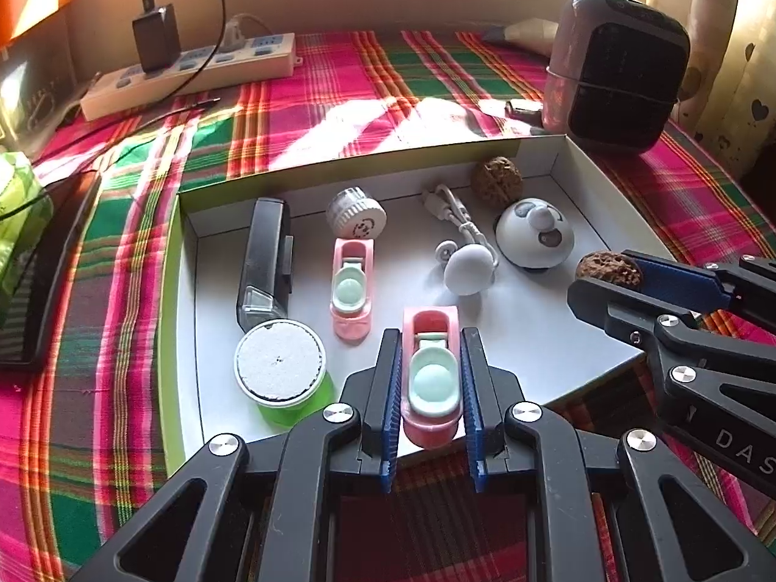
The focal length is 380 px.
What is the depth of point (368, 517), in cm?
11.3
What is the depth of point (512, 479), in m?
0.065
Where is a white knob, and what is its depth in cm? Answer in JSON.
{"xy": [467, 271], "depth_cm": 17.1}
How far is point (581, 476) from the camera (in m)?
0.057
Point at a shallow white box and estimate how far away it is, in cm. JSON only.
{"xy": [185, 292], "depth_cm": 14.9}
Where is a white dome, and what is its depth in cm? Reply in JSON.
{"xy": [531, 241], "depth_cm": 19.1}
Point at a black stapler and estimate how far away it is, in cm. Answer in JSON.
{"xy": [264, 256], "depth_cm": 15.3}
